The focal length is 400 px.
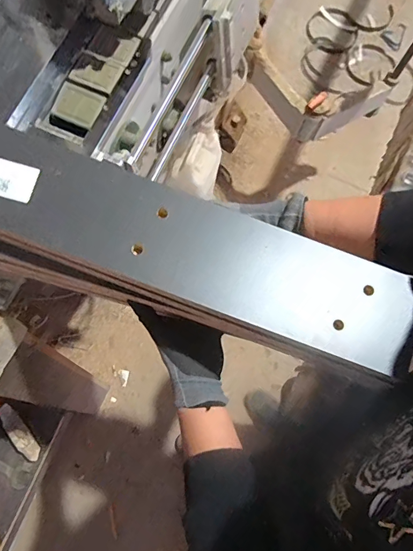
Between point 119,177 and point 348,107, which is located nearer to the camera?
point 119,177

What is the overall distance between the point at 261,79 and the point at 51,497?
5.003 ft

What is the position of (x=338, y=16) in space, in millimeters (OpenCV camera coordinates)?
(625, -1211, 2200)

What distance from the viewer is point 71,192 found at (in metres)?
0.438

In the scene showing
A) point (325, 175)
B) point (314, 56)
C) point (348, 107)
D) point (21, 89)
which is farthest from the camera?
point (314, 56)

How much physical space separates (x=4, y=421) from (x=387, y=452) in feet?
3.294

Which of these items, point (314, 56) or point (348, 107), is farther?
point (314, 56)

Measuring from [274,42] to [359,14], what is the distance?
0.407m

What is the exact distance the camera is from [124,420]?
138.6 centimetres

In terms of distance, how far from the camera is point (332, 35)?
2.142 meters

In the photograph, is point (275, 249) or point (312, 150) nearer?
point (275, 249)

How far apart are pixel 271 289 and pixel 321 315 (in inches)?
2.32

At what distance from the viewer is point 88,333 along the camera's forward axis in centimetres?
145.8

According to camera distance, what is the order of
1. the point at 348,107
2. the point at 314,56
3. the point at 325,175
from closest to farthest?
the point at 348,107 < the point at 325,175 < the point at 314,56

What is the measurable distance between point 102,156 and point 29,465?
0.829 meters

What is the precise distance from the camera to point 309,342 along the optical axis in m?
0.413

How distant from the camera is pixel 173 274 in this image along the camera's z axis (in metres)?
0.423

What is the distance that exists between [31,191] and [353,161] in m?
1.737

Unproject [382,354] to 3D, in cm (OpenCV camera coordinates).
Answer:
(18.1, 8.5, 41.6)

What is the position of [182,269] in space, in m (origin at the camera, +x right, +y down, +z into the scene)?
(-0.027, -0.003, 0.427)

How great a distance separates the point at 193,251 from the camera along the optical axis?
0.434 m

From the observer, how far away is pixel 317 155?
1.881 meters

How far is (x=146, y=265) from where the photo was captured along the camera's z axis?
42.2cm
